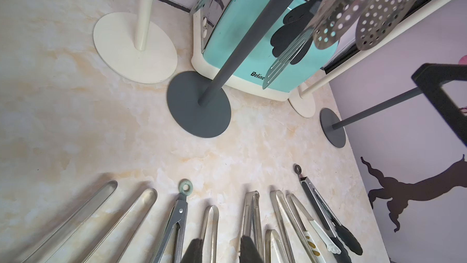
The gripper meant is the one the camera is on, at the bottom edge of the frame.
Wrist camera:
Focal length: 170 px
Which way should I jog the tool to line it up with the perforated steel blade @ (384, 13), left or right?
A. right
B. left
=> A.
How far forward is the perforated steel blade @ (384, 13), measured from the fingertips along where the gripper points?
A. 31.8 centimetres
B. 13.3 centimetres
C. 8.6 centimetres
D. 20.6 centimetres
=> B.
